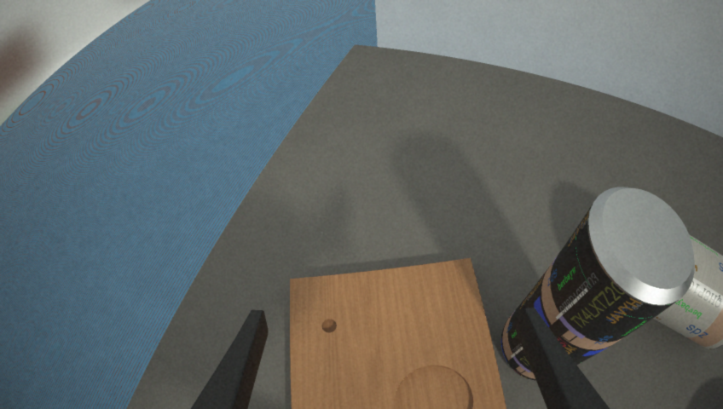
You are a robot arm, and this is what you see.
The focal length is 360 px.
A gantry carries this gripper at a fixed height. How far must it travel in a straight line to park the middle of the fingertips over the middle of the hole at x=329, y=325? 5.4 cm
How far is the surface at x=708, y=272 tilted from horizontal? 16 deg
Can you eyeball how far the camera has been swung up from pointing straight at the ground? 38 deg
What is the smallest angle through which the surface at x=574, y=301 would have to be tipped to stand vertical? 0 deg
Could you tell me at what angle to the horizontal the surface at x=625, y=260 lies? 1 deg
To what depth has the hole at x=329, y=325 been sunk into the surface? 0.5 cm
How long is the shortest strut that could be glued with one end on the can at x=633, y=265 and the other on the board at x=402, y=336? 0.8 cm
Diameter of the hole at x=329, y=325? 0.9 cm
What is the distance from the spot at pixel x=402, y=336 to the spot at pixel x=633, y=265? 14.5 cm
